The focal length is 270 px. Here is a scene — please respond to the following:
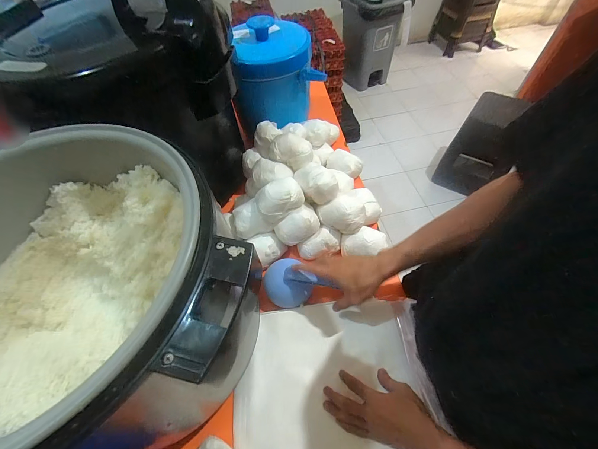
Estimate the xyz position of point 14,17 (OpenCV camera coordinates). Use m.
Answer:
(-0.509, -0.370, 0.487)

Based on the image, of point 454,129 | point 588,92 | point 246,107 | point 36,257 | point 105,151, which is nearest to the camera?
point 105,151

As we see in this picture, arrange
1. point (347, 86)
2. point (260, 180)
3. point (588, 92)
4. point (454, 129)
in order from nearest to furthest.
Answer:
point (260, 180), point (588, 92), point (454, 129), point (347, 86)

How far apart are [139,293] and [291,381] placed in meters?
0.282

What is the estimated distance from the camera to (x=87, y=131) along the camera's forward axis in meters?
0.350

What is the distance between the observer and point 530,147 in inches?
67.00

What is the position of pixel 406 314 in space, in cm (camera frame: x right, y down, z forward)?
(19.2, 16.2, 48.9)

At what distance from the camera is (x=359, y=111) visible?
2.265 metres

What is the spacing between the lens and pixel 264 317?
517mm

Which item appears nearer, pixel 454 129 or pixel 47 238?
pixel 47 238

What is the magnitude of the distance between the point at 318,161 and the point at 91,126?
0.445m

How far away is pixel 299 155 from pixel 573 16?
1.890 m

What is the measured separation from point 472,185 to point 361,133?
85.3 centimetres

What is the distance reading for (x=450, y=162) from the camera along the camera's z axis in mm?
1836

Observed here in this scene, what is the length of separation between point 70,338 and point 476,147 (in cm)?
217.9

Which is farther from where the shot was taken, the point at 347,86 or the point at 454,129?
the point at 347,86

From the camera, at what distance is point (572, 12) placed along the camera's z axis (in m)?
1.430

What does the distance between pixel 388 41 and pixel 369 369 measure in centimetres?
276.8

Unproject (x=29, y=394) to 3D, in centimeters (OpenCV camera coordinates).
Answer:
(-32.2, 20.3, 32.6)

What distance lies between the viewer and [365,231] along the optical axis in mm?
564

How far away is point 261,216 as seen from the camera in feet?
1.817

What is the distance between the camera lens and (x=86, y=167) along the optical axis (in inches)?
15.24

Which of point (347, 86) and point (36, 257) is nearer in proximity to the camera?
point (36, 257)
